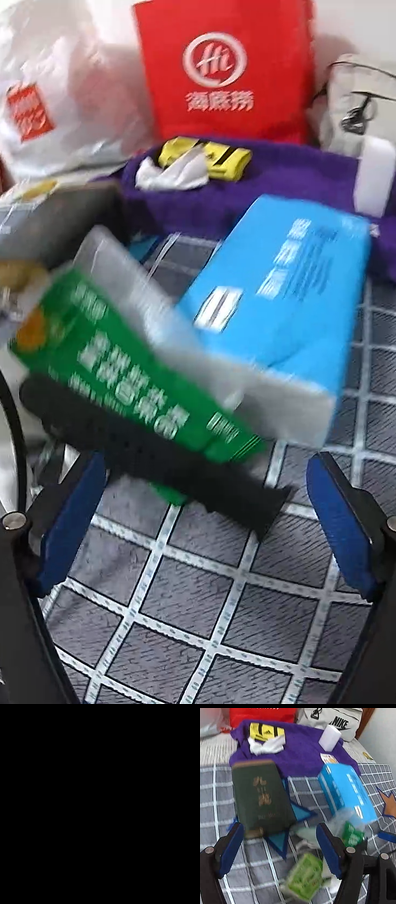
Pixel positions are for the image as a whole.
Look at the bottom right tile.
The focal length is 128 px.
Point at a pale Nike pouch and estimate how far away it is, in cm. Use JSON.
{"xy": [331, 714], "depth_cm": 38.9}
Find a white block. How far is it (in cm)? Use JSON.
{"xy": [330, 738], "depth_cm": 35.9}
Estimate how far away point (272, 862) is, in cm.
18.4
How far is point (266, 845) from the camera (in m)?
0.201
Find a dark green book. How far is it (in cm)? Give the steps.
Position in the image: (261, 795)
Edges: (235, 805), (284, 789)
Size in pixels = sqrt((284 - 235)^2 + (805 - 789)^2) = 52 px
True size: about 7.8 cm
Depth = focal length * true size / size in pixels = 128 * 7.8 / 52 = 19.2 cm
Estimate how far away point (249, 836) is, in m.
0.189
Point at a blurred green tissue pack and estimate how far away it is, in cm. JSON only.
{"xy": [304, 875], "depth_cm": 15.8}
